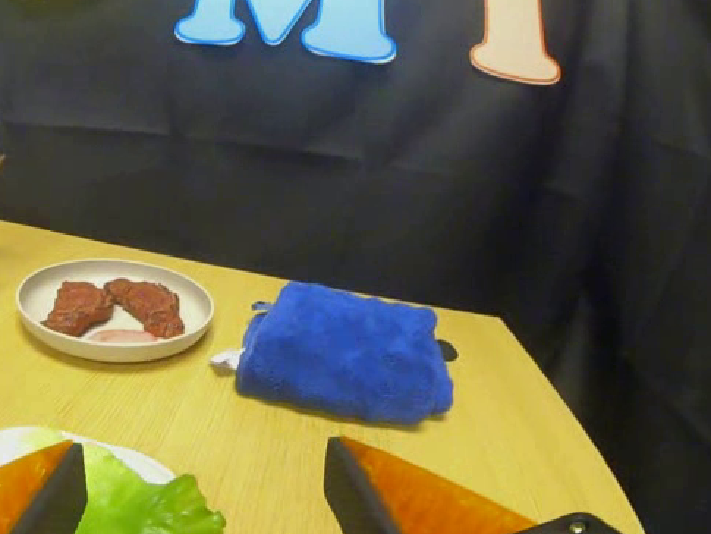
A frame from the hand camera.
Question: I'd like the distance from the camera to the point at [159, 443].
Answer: roughly 11.4 in

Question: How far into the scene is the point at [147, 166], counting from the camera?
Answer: roughly 26.3 in

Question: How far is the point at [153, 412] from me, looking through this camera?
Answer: roughly 12.6 in

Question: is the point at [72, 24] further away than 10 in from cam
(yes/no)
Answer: yes

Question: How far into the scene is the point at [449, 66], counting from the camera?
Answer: roughly 26.3 in

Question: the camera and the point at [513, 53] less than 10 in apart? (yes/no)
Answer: no

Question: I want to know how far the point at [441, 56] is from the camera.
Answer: roughly 26.1 in

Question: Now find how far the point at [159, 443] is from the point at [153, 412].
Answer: roughly 1.5 in

